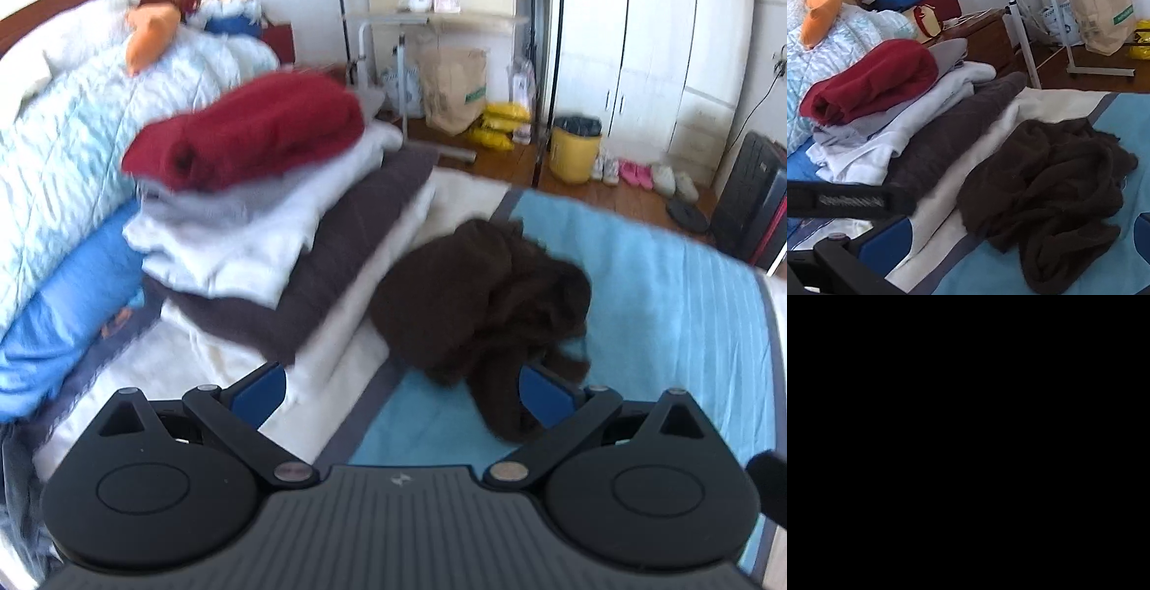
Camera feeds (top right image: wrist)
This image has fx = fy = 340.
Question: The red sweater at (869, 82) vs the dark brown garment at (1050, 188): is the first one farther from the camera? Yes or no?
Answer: yes

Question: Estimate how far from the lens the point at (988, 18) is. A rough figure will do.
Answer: about 55 inches

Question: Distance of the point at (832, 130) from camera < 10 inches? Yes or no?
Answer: no

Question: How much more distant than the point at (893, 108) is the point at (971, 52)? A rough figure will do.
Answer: about 32 inches

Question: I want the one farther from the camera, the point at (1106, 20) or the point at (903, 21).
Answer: the point at (1106, 20)

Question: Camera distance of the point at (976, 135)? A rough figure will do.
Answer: about 23 inches

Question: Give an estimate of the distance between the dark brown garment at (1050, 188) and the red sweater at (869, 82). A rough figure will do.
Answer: about 12 inches

